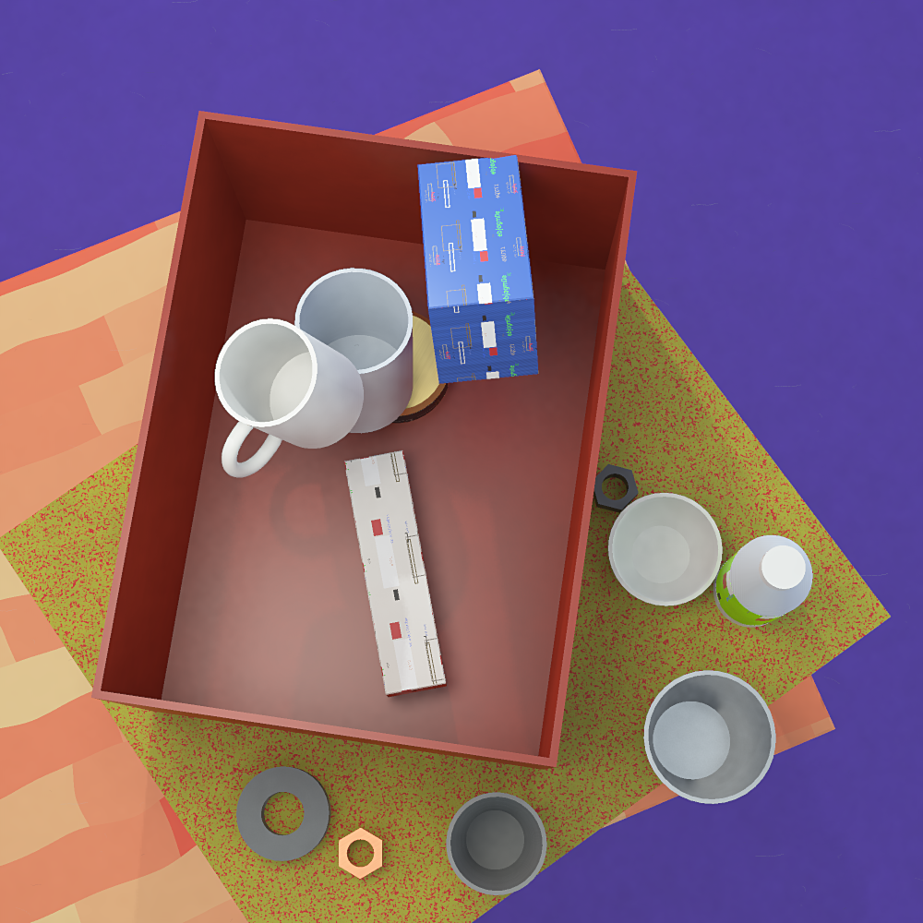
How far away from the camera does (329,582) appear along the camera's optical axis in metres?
1.351

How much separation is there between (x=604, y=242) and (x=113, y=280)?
0.393m

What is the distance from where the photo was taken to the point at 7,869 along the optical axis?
4.322ft

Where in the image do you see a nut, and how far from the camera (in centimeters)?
(621, 475), 135.1 centimeters

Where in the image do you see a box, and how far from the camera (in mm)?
(477, 269), 1132 mm

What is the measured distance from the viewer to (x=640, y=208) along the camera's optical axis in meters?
2.342

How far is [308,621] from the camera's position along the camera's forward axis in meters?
1.346

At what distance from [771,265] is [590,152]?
28.5cm

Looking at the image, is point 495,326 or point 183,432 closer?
point 495,326

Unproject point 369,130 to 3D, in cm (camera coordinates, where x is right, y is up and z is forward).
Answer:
(-12.4, 44.6, 236.5)

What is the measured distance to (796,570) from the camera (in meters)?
1.204

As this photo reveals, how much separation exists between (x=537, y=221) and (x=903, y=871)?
1224 millimetres

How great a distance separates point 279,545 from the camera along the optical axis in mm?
1356

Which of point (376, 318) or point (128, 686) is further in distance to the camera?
point (376, 318)

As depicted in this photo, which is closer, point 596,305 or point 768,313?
point 596,305

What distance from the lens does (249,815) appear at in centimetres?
130.4

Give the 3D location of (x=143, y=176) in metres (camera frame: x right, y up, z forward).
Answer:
(-0.427, 0.382, 2.355)

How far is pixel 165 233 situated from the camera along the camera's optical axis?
1406 millimetres

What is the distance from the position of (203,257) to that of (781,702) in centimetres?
54.6
